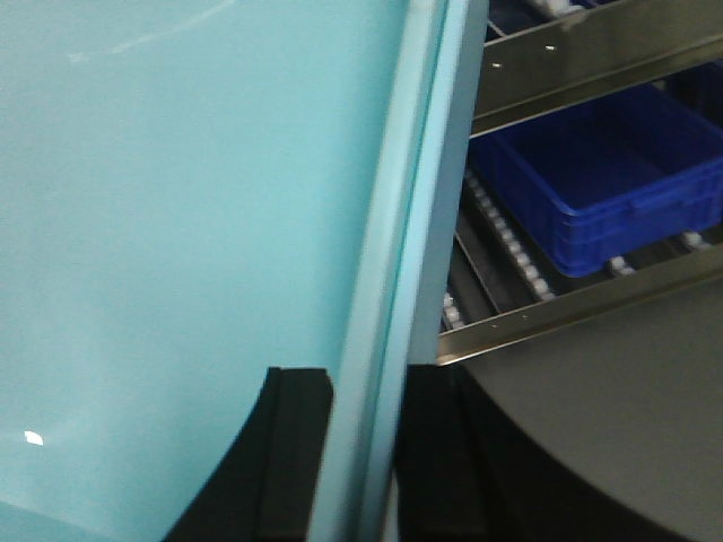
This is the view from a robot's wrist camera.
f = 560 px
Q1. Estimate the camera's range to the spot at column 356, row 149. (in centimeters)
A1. approx. 18.7 cm

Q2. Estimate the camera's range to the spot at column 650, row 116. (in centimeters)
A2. approx. 96.4 cm

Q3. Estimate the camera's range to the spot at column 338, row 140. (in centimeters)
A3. approx. 18.2 cm

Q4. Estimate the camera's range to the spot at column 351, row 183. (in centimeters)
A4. approx. 18.6 cm

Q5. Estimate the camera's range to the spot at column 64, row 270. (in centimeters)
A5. approx. 20.3 cm

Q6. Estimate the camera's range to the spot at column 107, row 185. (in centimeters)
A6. approx. 20.4 cm

